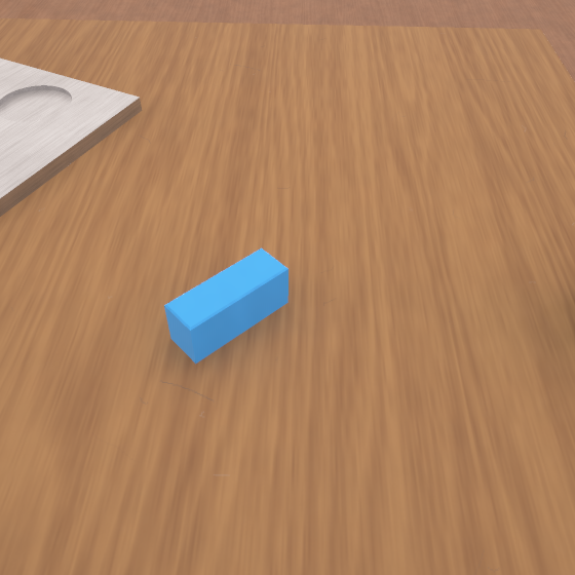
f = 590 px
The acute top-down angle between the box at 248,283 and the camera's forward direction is 47 degrees.
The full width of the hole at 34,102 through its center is 4.9 cm.
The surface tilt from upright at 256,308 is 0 degrees.
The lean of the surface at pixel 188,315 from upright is 89 degrees.
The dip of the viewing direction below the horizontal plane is 46 degrees.
